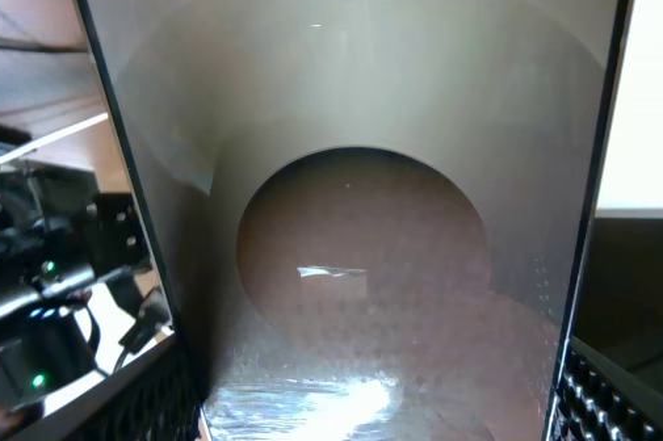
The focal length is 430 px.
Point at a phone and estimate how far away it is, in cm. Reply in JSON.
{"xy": [361, 108], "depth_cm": 6.9}
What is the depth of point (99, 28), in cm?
6.4
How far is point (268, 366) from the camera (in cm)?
8.9
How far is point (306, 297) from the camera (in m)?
0.08
